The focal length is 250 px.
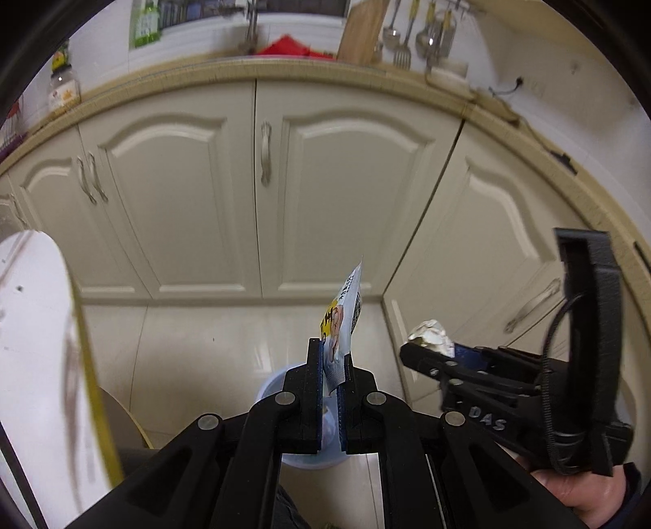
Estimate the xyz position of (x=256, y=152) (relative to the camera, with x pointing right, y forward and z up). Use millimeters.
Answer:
(-138, 456, 266)

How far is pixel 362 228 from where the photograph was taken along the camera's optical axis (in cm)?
66.6

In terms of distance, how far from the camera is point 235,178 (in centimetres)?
49.6

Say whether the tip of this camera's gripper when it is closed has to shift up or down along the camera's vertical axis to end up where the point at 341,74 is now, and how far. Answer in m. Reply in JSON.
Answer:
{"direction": "up", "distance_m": 0.404}

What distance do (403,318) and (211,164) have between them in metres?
0.760

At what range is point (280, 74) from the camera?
32.9 centimetres

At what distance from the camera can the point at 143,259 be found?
2.053ft

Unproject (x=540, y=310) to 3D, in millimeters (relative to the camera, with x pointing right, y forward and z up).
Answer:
(376, 348, -40)

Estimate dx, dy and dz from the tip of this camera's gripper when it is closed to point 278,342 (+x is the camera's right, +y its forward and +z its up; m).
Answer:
(-0.164, 0.744, -0.152)

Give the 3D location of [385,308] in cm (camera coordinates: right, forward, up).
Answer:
(22.5, 98.7, -7.7)

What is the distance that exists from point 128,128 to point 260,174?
315 mm

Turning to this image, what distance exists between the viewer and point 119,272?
2.127 feet

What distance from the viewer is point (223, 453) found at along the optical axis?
6.3cm

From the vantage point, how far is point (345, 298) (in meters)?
0.127

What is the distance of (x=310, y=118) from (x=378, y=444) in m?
0.501

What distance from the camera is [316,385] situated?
90 millimetres

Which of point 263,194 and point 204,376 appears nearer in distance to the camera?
point 263,194

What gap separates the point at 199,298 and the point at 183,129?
0.588 metres

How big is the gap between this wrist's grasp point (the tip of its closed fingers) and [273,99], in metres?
0.450

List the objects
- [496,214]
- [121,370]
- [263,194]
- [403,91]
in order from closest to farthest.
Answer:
[403,91] → [496,214] → [263,194] → [121,370]

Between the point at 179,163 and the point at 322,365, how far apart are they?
529 millimetres

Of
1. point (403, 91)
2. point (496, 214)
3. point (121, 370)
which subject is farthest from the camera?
point (121, 370)

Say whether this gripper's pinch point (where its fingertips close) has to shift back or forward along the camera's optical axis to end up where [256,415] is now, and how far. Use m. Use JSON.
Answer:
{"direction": "back", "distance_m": 0.060}

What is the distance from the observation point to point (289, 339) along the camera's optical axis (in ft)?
2.911

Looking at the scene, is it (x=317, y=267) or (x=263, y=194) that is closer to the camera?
(x=263, y=194)

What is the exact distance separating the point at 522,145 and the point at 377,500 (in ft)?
3.147

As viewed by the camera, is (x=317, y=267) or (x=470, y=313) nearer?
(x=470, y=313)
